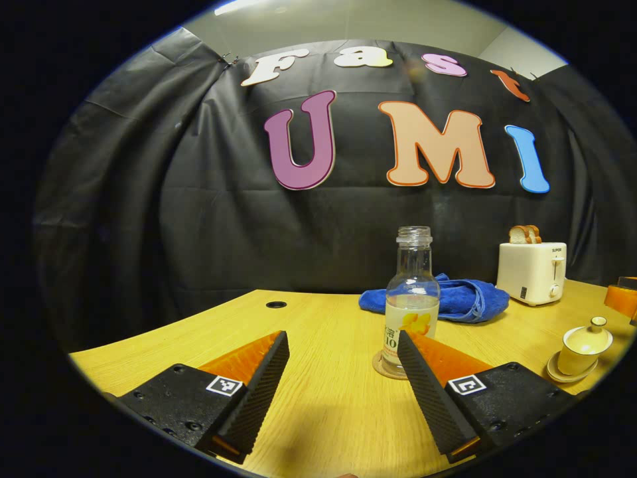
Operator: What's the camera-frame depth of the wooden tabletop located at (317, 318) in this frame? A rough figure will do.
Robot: about 40cm
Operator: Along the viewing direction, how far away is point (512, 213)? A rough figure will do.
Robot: about 43cm
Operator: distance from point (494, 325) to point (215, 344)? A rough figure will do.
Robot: about 47cm
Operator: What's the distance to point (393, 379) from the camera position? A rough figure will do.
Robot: about 18cm
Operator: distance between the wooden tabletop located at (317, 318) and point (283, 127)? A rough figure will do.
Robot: about 62cm
